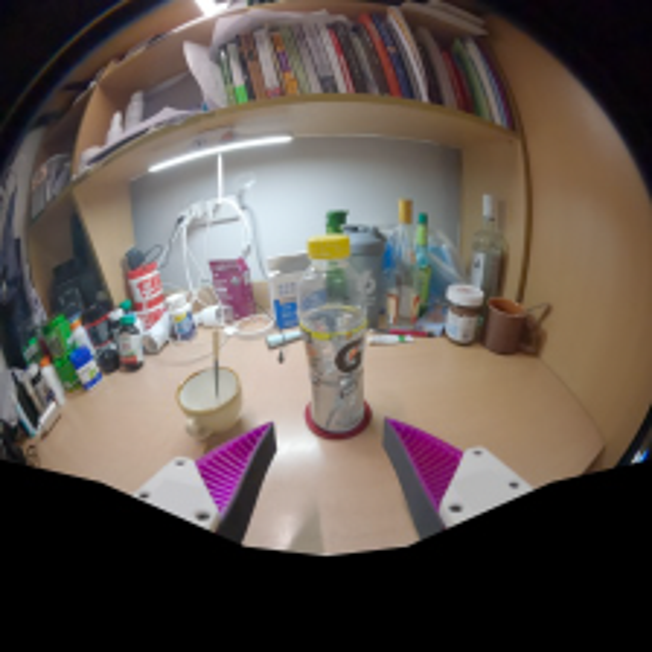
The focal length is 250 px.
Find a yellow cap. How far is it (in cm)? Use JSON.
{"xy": [321, 248], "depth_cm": 22.0}
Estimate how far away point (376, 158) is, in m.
0.66
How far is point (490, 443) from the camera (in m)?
0.26
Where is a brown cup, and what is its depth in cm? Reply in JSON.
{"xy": [510, 327], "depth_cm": 40.9}
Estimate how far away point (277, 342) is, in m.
0.51
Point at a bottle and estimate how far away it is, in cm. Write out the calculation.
Location: (330, 301)
Edge pixels: (304, 339), (362, 335)
Size in the image = √((362 - 304)² + (339 - 335)²) = 58 px
Real size ≈ 5.7 cm
Distance from the camera = focal length × real size / size in the image = 250 × 5.7 / 58 = 24.6 cm
